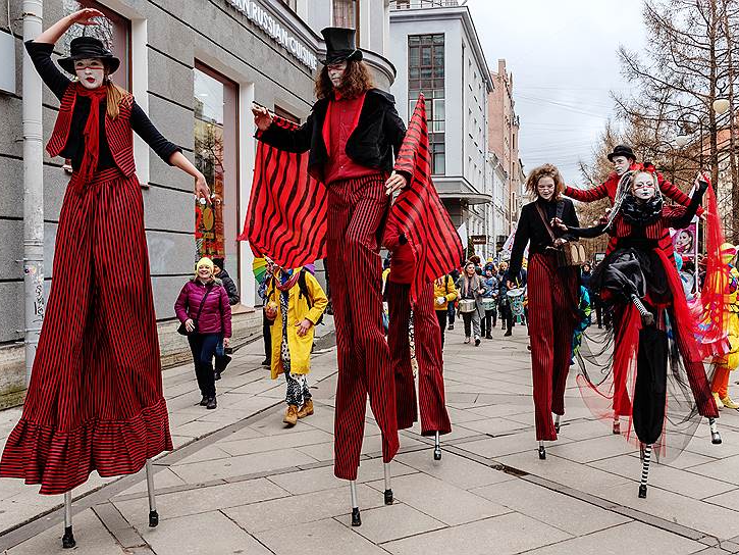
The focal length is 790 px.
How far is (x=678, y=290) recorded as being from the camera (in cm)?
516

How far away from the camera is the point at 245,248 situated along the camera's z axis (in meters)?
13.8

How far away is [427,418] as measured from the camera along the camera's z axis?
5.46 metres

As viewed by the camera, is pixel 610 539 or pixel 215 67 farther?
pixel 215 67

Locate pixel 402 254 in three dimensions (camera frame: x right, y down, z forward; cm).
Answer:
(18, -13, 449)

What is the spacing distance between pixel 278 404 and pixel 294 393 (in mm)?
920

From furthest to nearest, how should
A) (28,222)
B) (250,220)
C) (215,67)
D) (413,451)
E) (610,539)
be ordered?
(215,67) > (28,222) > (413,451) > (250,220) > (610,539)

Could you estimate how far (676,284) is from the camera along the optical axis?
17.0 ft

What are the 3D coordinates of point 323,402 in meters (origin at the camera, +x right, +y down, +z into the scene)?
(-0.47, 1.27, 8.10)

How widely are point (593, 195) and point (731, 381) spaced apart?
4730mm

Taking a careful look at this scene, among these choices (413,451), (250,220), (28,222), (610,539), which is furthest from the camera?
(28,222)

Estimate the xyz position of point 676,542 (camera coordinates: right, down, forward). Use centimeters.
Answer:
(150, 129, 388)

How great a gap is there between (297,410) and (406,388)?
1815 millimetres

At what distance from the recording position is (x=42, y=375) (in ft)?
12.4

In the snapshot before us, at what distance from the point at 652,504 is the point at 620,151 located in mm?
2813

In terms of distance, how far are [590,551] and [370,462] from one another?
1.97 metres

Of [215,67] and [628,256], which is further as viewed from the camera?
[215,67]

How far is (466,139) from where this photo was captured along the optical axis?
44.1m

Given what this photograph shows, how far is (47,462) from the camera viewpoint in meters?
3.73

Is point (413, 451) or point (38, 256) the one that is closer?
point (413, 451)

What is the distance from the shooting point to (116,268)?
3.85 metres

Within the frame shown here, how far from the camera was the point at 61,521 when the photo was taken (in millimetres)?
4268

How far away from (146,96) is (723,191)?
22752 mm
